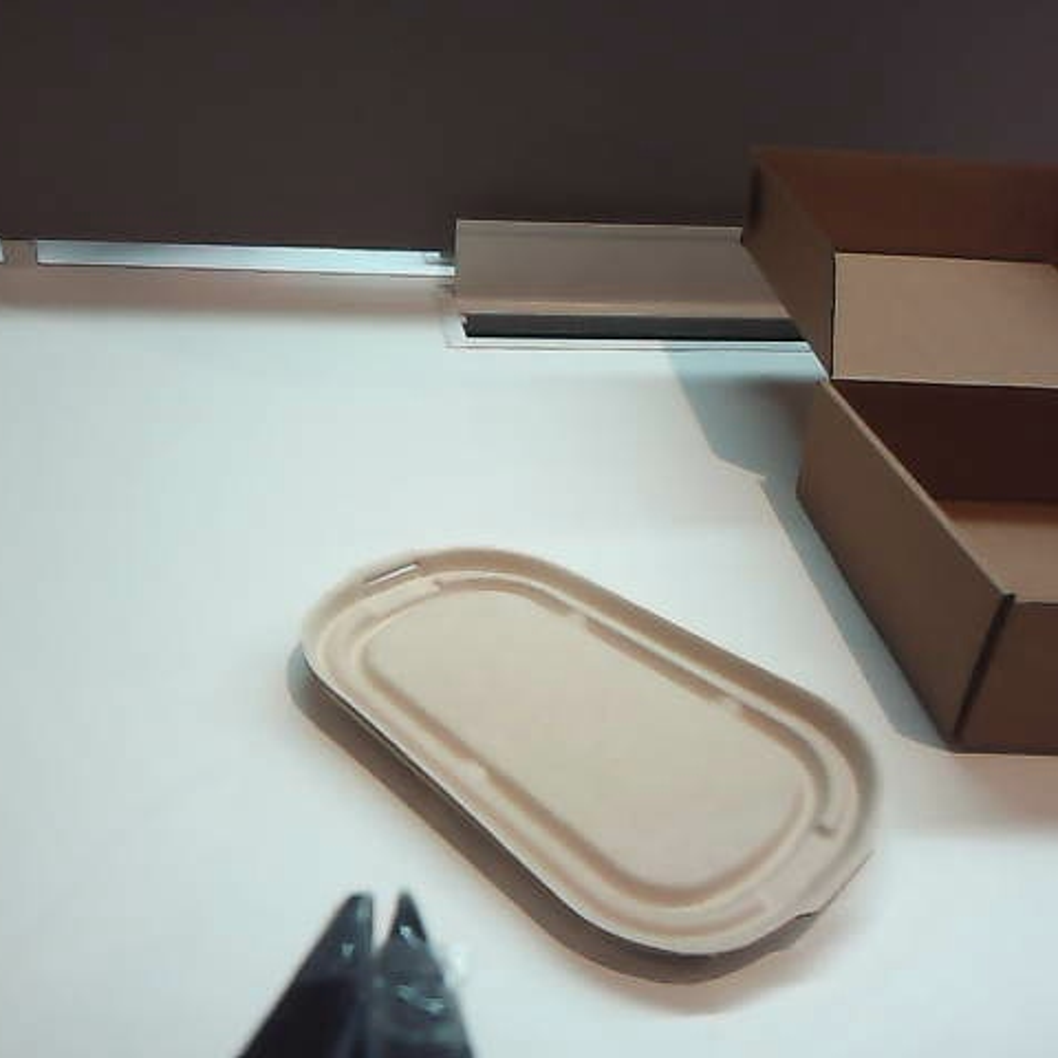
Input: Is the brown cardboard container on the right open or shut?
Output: It's open.
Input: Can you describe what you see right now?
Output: A beige oblong lid or tray lies on a white surface next to a brown cardboard box, with dark gripper tips in the foreground and a dark background behind.
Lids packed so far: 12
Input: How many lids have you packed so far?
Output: 12 lids
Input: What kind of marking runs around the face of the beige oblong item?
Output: Molded ridges and grooves follow its rounded outline.
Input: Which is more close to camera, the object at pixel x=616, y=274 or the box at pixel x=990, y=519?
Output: The box.
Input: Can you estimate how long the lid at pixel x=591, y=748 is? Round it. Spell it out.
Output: Eight inches.
